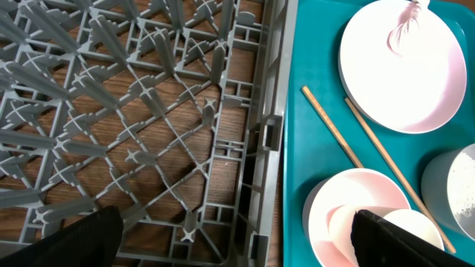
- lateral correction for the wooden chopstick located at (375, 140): Right: 0.178 meters.
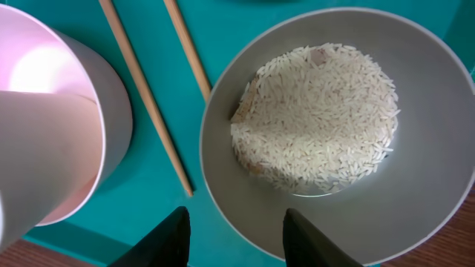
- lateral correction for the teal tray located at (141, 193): Left: 0.071 meters.
